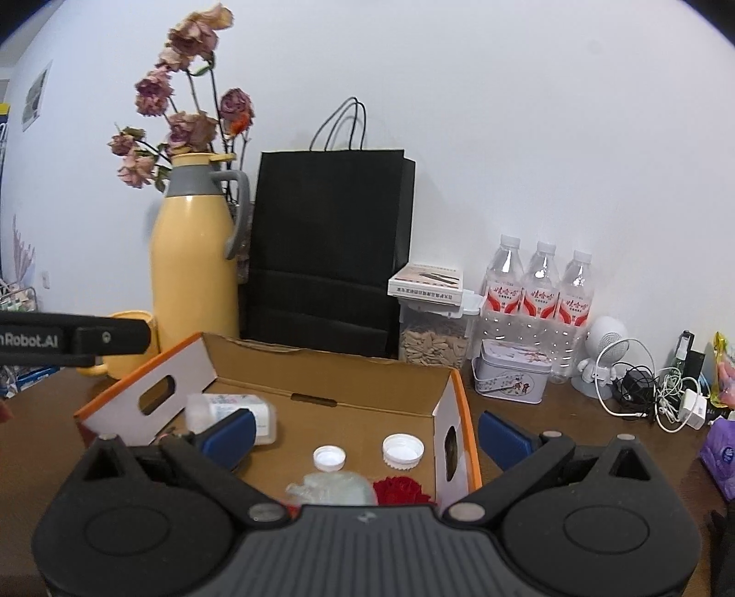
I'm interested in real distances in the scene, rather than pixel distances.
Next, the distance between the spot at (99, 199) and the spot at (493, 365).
116.0 cm
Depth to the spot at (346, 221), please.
47.4 cm
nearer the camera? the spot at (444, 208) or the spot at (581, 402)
the spot at (581, 402)
